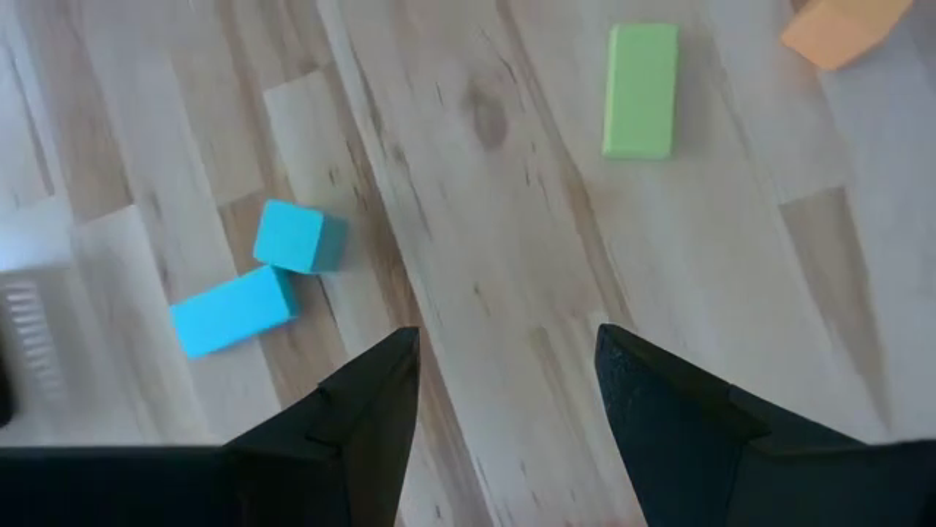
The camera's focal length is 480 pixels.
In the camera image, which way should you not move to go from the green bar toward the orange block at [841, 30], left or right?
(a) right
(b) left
b
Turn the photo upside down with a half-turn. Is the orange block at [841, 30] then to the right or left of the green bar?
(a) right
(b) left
b
